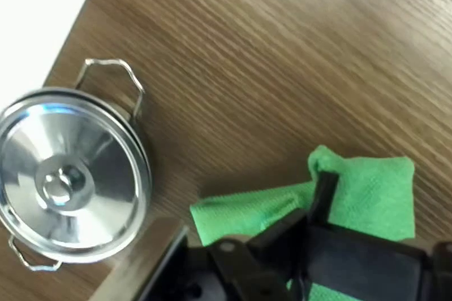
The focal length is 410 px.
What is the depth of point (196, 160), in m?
0.257
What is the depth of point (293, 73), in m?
0.236
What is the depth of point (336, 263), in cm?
12.3
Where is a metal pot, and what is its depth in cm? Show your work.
Location: (68, 175)
Edge pixels: (60, 88), (75, 263)
Size in pixels = √((75 − 60)² + (263 − 88)²) = 176 px
True size ≈ 10.5 cm
Distance = focal length × true size / size in pixels = 410 × 10.5 / 176 = 24.5 cm
